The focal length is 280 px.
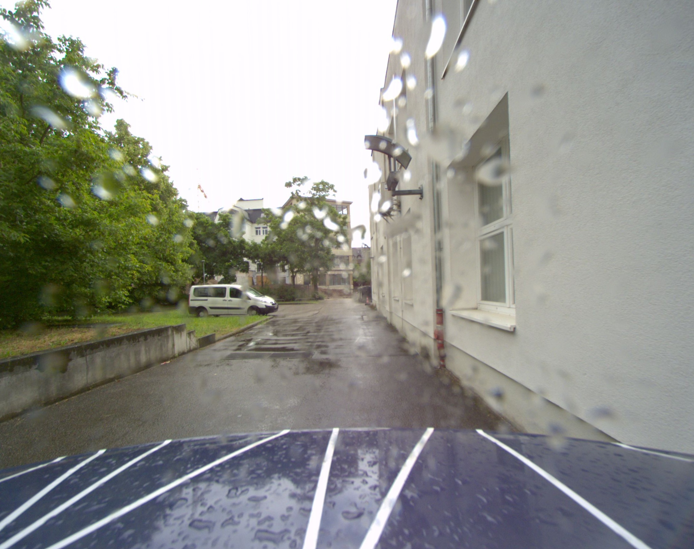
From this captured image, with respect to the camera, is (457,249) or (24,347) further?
(24,347)

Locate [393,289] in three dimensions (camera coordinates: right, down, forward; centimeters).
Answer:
(162, 54, 974)

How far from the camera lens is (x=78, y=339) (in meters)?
5.60

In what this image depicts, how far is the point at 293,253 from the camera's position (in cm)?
3077

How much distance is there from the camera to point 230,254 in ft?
107

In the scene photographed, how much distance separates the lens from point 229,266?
1167 inches

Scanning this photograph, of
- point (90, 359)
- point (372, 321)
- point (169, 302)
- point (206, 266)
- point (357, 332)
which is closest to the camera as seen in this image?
point (90, 359)

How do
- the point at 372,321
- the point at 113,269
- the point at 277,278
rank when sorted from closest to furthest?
1. the point at 113,269
2. the point at 372,321
3. the point at 277,278

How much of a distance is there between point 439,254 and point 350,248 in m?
60.2

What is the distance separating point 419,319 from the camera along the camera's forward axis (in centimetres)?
591

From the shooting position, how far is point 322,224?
32.9 metres

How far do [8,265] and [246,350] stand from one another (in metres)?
5.14

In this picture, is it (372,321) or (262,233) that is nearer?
(372,321)

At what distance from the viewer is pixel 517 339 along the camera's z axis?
2.58 m

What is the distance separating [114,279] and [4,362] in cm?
433

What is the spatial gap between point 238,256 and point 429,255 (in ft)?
96.1

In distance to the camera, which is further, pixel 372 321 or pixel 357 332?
pixel 372 321

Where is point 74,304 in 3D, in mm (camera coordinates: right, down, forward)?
(-7584, 825, 7492)

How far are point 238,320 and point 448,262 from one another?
11578 millimetres

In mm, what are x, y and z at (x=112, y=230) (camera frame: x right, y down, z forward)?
(-5250, -990, 6132)

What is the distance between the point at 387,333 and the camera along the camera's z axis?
930 cm

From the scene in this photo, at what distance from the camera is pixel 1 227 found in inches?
207

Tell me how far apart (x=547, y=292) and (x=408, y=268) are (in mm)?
5509
